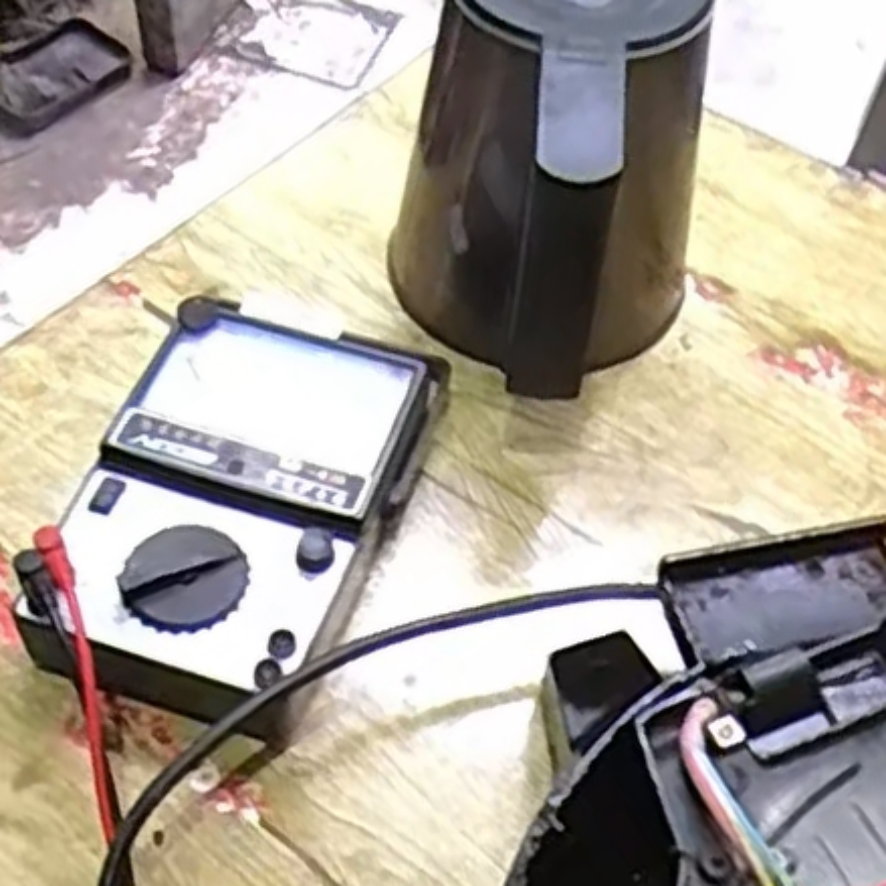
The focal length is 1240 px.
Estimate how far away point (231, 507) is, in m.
0.47
